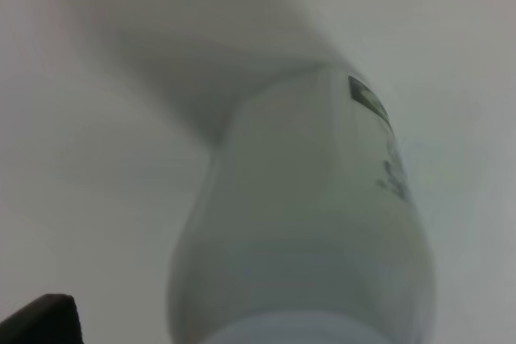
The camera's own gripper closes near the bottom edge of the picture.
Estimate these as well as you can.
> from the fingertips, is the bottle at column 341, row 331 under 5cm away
yes
